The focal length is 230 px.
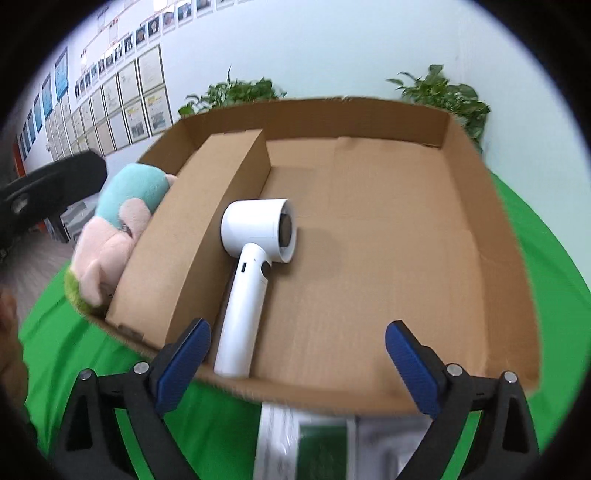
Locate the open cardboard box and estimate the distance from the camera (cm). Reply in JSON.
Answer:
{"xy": [477, 177], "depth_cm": 17.2}

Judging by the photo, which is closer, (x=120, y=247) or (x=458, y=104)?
(x=120, y=247)

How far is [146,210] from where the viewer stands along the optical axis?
0.639 ft

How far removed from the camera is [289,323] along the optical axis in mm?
185

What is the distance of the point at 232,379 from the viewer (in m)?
0.14

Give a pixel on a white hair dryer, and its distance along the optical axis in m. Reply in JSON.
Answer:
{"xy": [255, 255], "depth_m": 0.184}

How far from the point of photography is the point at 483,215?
6.43 inches

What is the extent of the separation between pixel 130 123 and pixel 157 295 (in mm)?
1768

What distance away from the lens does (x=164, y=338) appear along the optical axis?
5.06 inches

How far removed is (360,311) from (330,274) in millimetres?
44

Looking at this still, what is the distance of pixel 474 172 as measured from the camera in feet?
0.57

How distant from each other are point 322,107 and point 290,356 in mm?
323

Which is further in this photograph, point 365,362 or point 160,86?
point 160,86

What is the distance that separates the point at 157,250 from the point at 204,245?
47mm

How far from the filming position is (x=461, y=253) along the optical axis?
18.6cm

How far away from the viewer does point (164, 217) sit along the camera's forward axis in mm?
193

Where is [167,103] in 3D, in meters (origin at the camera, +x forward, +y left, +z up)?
(1.001, 0.808, 0.929)

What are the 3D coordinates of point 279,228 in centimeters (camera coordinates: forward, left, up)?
(18.7, 1.5, 2.0)

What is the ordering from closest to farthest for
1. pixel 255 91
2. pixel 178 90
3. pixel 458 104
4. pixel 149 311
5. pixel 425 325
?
pixel 149 311
pixel 425 325
pixel 458 104
pixel 255 91
pixel 178 90
